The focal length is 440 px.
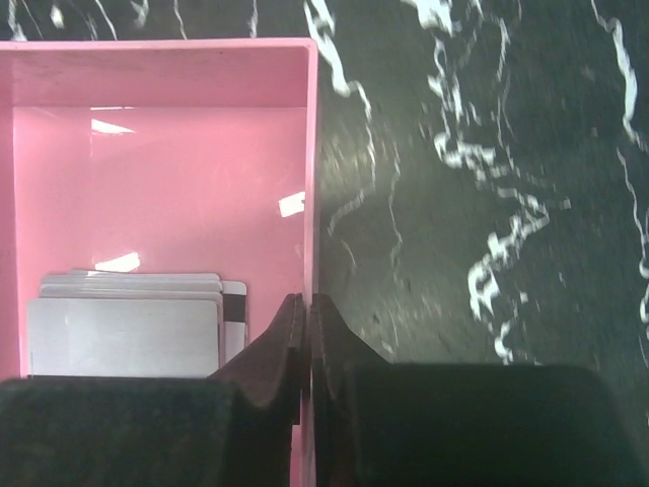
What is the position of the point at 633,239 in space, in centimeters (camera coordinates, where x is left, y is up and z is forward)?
(-16.2, 0.2, 23.2)

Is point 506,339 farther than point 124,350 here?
Yes

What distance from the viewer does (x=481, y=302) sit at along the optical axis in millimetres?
228

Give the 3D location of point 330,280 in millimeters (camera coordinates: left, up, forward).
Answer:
(-3, -19, 220)

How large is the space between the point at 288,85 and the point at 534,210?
142 mm

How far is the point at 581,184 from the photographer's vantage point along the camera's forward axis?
228 millimetres

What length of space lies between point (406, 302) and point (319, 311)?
0.114 metres

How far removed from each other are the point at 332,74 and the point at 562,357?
189 millimetres

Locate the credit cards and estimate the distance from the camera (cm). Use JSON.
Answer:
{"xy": [127, 330], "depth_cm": 18.6}

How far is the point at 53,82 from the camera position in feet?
0.533

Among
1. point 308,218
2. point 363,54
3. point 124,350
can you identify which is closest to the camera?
point 308,218

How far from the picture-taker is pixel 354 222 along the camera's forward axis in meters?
0.219

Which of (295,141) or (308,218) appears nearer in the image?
(308,218)

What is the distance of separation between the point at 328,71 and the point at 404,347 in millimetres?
142

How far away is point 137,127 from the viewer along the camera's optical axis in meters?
0.197

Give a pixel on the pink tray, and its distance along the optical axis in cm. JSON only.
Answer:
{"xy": [167, 183], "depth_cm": 19.9}

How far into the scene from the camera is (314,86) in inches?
5.13

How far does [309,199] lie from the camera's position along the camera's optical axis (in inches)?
5.15

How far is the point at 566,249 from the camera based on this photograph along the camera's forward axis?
22.9cm
